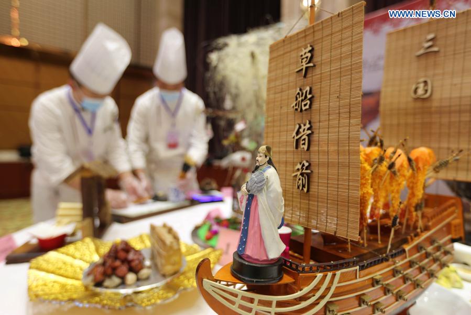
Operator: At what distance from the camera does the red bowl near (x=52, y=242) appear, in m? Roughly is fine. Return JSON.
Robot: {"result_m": 1.04}
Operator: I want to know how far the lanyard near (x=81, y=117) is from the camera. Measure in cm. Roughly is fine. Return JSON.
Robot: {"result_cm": 159}
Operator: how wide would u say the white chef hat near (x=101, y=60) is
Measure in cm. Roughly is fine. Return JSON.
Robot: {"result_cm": 21}
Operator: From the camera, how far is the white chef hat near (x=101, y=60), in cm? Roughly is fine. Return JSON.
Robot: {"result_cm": 153}
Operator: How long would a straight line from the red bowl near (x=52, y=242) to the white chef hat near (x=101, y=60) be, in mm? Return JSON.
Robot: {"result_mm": 819}
